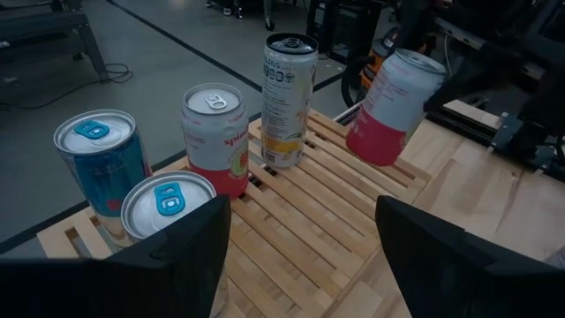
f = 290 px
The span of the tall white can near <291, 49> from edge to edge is 5.1 centimeters.
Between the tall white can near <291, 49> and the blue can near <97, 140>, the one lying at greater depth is the tall white can.
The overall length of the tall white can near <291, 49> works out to 15.6 centimeters.
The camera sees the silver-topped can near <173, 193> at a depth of 16.6 centimeters.
